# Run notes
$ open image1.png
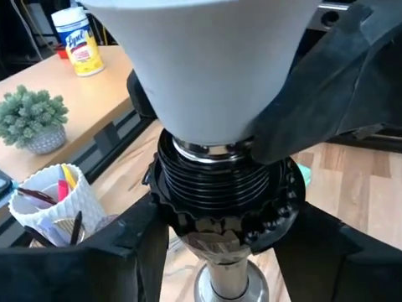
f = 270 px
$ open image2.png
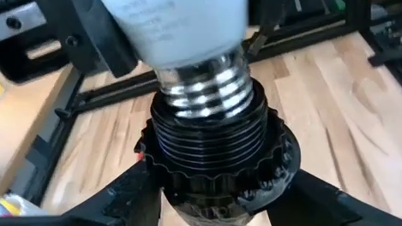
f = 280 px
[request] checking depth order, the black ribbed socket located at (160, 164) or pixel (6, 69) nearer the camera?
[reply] the black ribbed socket located at (160, 164)
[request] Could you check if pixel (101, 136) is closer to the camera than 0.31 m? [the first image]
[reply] no
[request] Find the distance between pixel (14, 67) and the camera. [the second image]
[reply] 0.130 m
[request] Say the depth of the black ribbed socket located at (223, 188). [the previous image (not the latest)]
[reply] 0.077 m
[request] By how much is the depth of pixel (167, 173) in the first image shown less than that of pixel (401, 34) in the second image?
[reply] 0.549 m
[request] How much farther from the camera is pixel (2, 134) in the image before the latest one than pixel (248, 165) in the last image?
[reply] 0.455 m
